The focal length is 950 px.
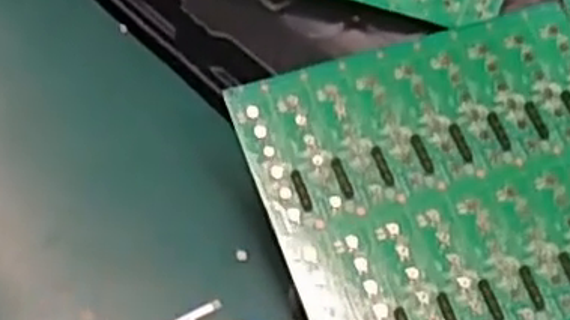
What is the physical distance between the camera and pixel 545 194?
472 millimetres

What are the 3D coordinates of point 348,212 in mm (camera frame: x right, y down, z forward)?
(31, 26, 464)

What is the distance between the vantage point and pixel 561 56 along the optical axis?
0.509 metres

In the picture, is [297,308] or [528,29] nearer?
[297,308]

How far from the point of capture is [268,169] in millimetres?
469

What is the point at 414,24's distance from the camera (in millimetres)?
599

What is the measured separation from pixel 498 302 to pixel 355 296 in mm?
68

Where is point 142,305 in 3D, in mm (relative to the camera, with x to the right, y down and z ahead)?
(-72, 74, 479)

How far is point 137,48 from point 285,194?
7.30 inches

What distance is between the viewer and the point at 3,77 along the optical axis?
0.590m

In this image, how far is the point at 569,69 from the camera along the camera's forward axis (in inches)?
19.93

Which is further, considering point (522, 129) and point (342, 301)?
point (522, 129)

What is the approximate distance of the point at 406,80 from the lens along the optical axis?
500 millimetres

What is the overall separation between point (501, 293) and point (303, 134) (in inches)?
4.96

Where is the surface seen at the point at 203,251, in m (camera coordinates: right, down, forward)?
(-0.043, 0.048, 0.497)

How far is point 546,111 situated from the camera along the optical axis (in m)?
0.495

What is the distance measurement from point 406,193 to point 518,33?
11.6cm

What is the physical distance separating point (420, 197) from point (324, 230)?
53mm

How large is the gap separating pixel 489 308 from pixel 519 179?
0.072 meters

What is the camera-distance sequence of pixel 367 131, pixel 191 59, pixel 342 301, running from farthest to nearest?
pixel 191 59 > pixel 367 131 > pixel 342 301

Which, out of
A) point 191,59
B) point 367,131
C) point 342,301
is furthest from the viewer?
point 191,59

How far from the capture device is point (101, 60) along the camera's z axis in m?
0.596

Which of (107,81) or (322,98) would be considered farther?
(107,81)
